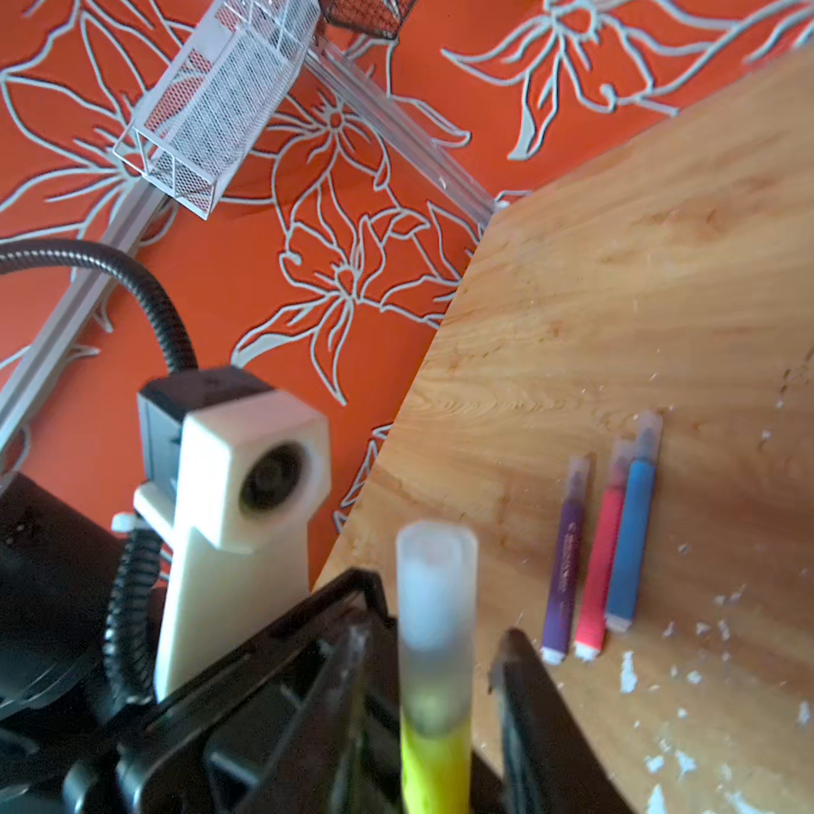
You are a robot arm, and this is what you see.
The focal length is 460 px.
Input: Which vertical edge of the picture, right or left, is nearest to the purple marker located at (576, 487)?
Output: Right.
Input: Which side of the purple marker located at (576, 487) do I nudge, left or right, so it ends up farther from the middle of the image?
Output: Left.
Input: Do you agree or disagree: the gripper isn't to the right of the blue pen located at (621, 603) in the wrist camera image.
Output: Agree.
